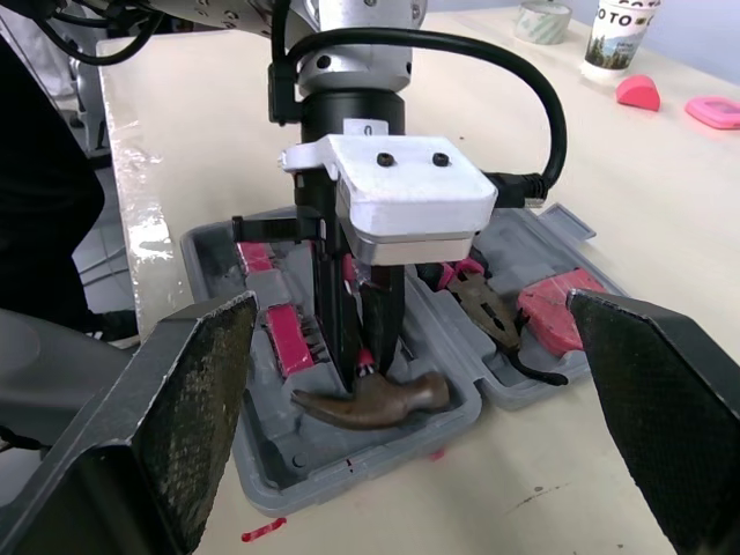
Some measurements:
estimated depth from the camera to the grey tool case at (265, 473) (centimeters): 20
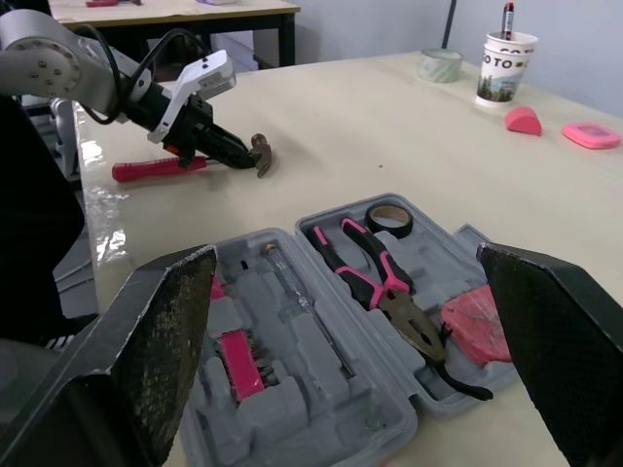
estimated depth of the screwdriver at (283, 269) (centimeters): 31
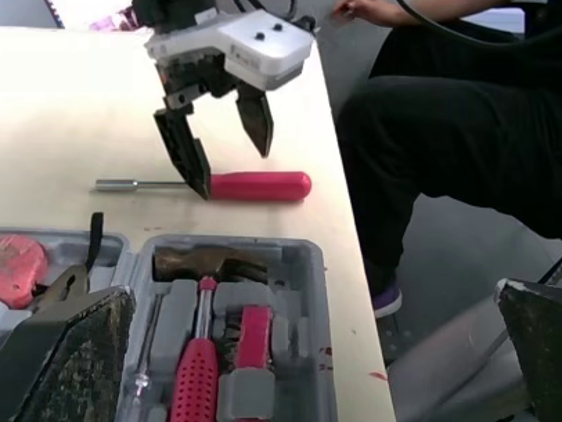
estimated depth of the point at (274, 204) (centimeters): 43
